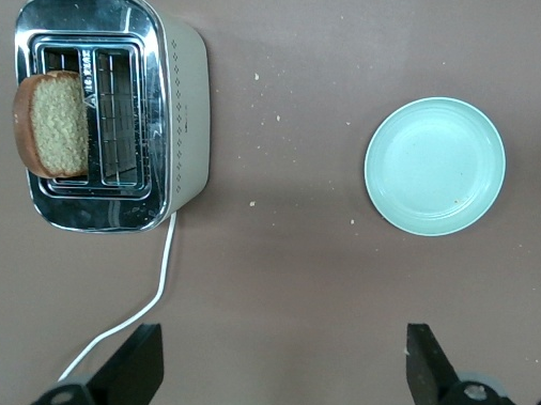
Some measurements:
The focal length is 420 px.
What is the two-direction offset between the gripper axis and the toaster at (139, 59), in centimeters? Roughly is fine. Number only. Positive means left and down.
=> 16, -15
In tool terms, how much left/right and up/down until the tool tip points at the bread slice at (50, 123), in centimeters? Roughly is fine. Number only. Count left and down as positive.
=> 24, -9
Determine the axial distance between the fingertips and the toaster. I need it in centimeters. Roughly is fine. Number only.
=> 25
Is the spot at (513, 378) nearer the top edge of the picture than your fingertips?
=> no
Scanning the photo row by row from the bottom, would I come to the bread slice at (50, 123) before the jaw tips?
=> no
